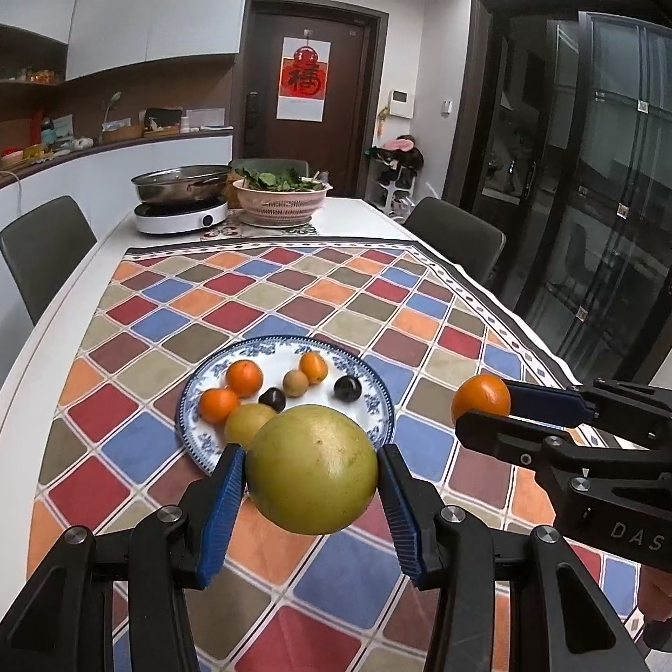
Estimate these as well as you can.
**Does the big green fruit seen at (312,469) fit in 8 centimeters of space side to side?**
Yes.

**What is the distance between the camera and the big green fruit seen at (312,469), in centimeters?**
Around 9 centimeters.

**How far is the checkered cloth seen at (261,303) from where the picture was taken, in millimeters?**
Around 502 millimeters.

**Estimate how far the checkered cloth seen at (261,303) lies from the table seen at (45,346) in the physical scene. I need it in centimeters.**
Around 35 centimeters.

